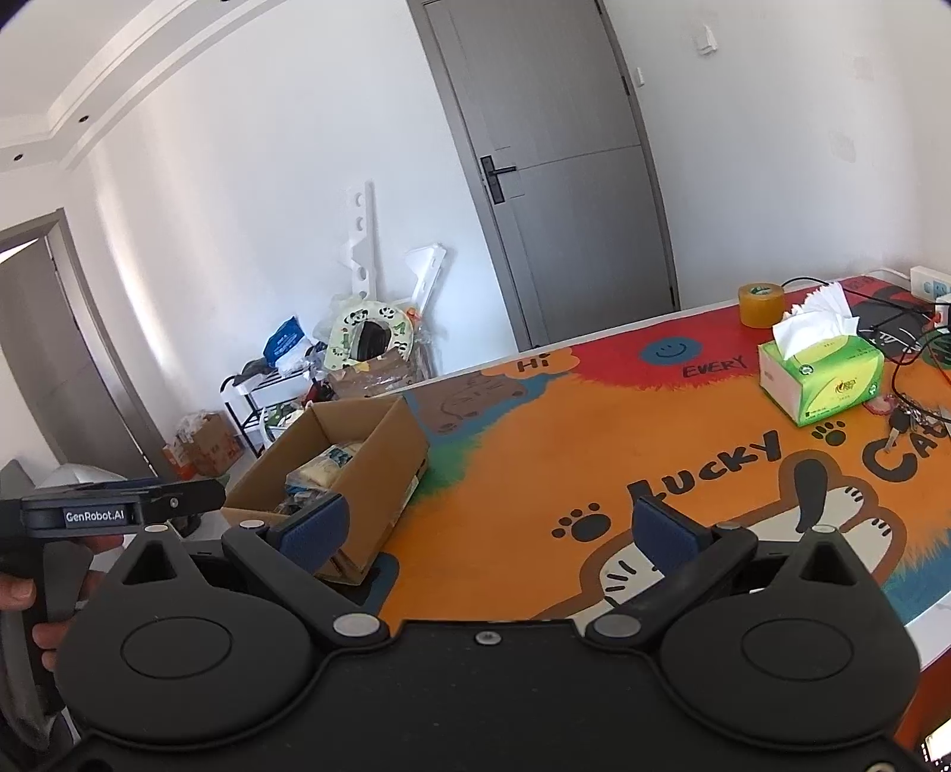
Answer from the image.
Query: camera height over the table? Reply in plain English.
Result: The lens's height over the table is 306 mm.
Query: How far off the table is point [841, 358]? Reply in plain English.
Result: Point [841, 358] is 67 mm above the table.
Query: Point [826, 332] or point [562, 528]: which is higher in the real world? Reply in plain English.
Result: The one that's higher is point [826, 332].
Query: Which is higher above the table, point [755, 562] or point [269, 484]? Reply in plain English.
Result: The one that's higher is point [755, 562].
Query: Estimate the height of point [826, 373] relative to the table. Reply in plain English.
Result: Measured up from the table, point [826, 373] is at 63 mm.
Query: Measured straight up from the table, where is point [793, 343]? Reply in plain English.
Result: Measured up from the table, point [793, 343] is at 77 mm.
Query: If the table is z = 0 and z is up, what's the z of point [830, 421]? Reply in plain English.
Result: Point [830, 421] is 0 mm above the table.
